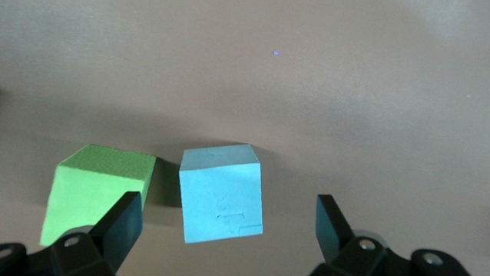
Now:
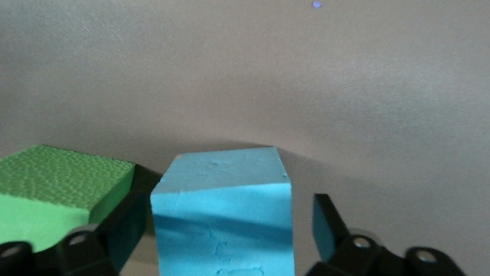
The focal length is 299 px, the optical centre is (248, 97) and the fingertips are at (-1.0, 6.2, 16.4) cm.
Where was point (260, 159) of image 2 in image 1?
[241, 151]
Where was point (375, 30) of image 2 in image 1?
[312, 69]
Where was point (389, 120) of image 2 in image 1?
[321, 126]
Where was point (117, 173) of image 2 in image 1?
[148, 162]
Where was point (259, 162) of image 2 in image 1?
[240, 153]
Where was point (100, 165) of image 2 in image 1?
[135, 157]
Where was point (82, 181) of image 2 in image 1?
[130, 166]
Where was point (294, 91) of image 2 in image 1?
[261, 107]
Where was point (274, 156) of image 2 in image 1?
[249, 149]
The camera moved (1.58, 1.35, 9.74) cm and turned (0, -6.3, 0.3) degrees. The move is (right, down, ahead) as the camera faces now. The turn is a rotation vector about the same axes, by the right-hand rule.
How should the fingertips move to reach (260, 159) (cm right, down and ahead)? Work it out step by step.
In image 1: (241, 151)
Lens distortion: small
Without the rotation = (241, 151) rotated by (0, 6.3, -0.3) degrees = (274, 151)
Parallax in x = 274 - 260 = 14 px
Pixels from centre = 274 - 248 = 26 px
Depth = (focal length * move right - pixels from centre * move ahead) / parallax = (299 * 1.58 - 26 * 9.74) / 14 = (472.42 - 253.24) / 14 = 219.18 / 14 = 15.7 cm
Right of the camera = (x - centre x) * depth / focal length = (260 - 248) * 15.7 / 299 = 0.6 cm
Down from the camera = (y - centre y) * depth / focal length = (159 - 97) * 15.7 / 299 = 3.3 cm
From the fingertips = (right, down, depth) - fingertips = (0.6, 3.3, 15.7) - (-1.0, 6.2, 16.4) = (1.6, -2.9, -0.7) cm
Would the fingertips close on that exact spot? no
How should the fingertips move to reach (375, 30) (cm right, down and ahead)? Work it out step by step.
In image 1: (312, 69)
Lens distortion: small
Without the rotation = (312, 69) rotated by (0, 6.3, -0.3) degrees = (347, 68)
Parallax in y = 68 - 30 = 38 px
Pixels from centre = 68 - 97 = -29 px
Depth = (focal length * move down - pixels from centre * move ahead) / parallax = (299 * 1.35 - (-29) * 9.74) / 38 = (403.65 - (-282.46)) / 38 = 686.11 / 38 = 18.1 cm
Right of the camera = (x - centre x) * depth / focal length = (375 - 248) * 18.1 / 299 = 7.7 cm
Down from the camera = (y - centre y) * depth / focal length = (30 - 97) * 18.1 / 299 = -4.1 cm
From the fingertips = (right, down, depth) - fingertips = (7.7, -4.1, 18.1) - (-1.0, 6.2, 16.4) = (8.7, -10.3, 1.7) cm
Would the fingertips close on that exact spot? no
